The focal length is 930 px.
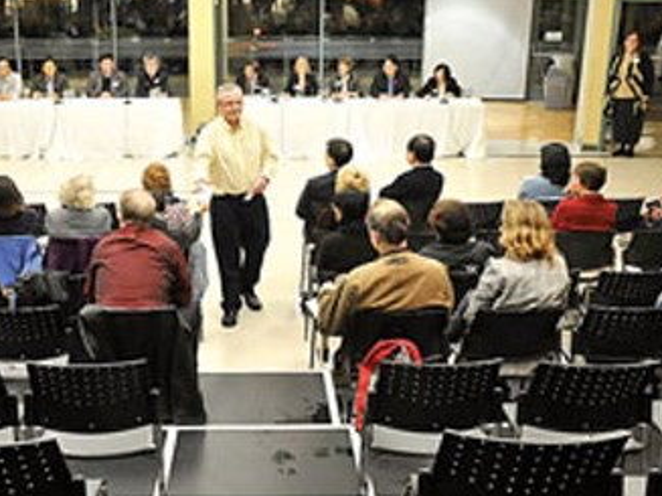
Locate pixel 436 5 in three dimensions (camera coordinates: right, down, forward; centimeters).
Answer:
(197, -460, 1796)

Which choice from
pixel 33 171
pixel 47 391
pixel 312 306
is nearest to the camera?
pixel 47 391

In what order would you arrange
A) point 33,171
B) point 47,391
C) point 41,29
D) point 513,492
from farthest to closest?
1. point 41,29
2. point 33,171
3. point 47,391
4. point 513,492

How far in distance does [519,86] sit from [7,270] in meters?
14.8

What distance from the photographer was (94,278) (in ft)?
14.4

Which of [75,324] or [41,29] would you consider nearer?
[75,324]

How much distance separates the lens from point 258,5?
17800 mm

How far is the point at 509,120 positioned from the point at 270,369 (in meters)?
11.4

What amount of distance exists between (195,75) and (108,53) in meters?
5.07

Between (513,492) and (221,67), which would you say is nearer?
(513,492)

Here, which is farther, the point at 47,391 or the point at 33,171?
the point at 33,171

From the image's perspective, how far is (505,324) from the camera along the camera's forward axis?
425 centimetres

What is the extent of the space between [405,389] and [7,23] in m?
15.4

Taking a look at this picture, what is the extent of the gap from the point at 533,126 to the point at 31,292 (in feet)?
40.1

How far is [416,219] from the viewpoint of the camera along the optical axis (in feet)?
21.1

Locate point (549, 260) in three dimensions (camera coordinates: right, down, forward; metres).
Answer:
(1.02, 0.06, 4.45)

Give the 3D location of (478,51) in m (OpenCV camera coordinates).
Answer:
(2.81, -3.76, 18.21)

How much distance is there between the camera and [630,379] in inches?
145

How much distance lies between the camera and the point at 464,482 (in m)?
2.81

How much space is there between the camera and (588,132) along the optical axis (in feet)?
43.7

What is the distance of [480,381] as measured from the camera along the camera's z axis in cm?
367

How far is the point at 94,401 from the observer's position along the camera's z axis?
3541 millimetres

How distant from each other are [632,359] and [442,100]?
7.90m
